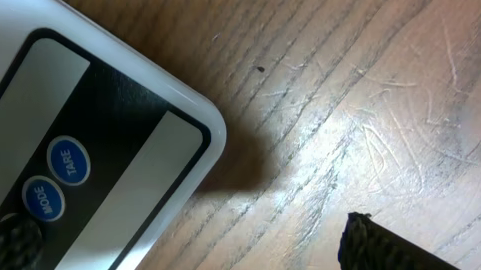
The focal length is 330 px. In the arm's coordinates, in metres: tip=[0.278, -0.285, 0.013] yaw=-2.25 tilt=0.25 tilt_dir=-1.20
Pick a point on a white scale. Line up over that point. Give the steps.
White scale: at (33, 121)
Where the gripper would land: (182, 199)
Error right in the picture ≈ -0.040 m
Error up in the picture ≈ 0.036 m
Picture right, in the arm's axes = (cos(yaw), sin(yaw)) = (cos(-2.25), sin(-2.25)) = (-0.628, -0.778)
Picture up, in the arm's axes = (-sin(yaw), cos(yaw)) = (0.778, -0.628)
Move = error right · picture right + error up · picture up = -0.040 · (-0.628, -0.778) + 0.036 · (0.778, -0.628) = (0.053, 0.009) m
Goal = tip + move = (0.278, -0.285) + (0.053, 0.009) = (0.331, -0.276) m
Distance to move = √(0.053² + 0.009²) = 0.054 m
Lined up before moving (within 0.02 m)? 0.054 ≥ 0.02, so no
